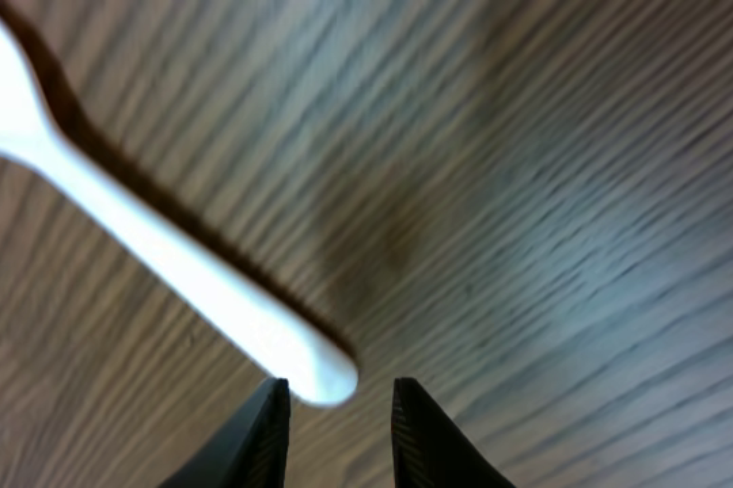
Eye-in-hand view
### please estimate depth for the white utensil handle at 269,331
Reply in plain English.
The white utensil handle at 269,331 appears at a camera distance of 12.7 cm.

### how long is the white utensil handle at 269,331
Reply in plain English.
Measured along its longest side, the white utensil handle at 269,331 is about 10.9 cm.

